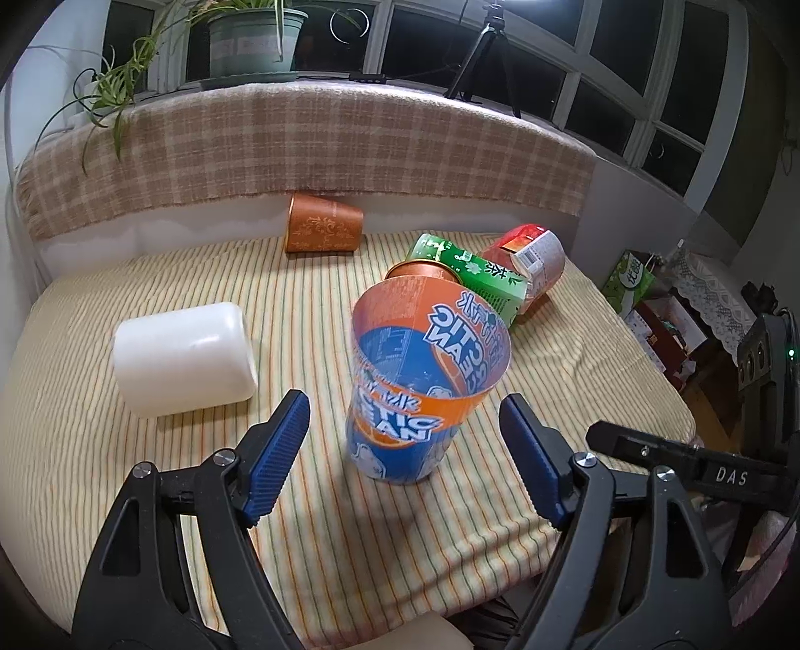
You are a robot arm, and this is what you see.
Of the two, the striped cloth near (356, 556) and the brown patterned paper cup near (320, 224), the farther is the brown patterned paper cup.
Edge to edge, the brown patterned paper cup near (320, 224) spans 58 millimeters.
